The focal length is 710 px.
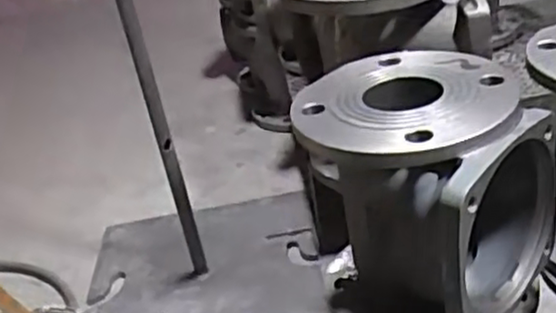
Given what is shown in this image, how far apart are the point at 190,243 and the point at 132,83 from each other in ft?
2.276

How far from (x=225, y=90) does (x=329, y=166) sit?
873mm

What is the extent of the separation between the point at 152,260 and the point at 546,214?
0.662 metres

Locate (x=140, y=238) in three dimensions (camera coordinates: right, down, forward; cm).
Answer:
(-21.6, 13.0, 113.6)

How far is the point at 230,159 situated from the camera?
138.0 cm

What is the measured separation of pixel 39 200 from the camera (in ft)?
4.697

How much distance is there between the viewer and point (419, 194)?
1.684ft

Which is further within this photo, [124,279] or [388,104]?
[124,279]

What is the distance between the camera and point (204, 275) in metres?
1.042

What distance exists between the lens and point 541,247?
0.572 meters

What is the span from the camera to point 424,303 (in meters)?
0.567

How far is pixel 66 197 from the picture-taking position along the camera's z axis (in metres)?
1.407

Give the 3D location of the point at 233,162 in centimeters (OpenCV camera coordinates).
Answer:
(-8.4, 1.1, 136.7)

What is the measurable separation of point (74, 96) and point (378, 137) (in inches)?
56.53

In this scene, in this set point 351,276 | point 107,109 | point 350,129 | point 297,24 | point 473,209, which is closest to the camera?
point 473,209

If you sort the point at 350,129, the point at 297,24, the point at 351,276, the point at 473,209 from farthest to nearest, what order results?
the point at 297,24 → the point at 351,276 → the point at 350,129 → the point at 473,209

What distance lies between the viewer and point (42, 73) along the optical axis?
1.960m

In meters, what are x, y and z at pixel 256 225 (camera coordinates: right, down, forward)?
(-0.033, 0.108, 1.118)

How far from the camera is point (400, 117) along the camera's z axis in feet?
1.730

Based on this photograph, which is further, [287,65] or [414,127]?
[287,65]

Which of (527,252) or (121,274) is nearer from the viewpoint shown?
(527,252)

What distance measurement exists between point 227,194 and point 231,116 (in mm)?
310

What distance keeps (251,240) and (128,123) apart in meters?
0.581
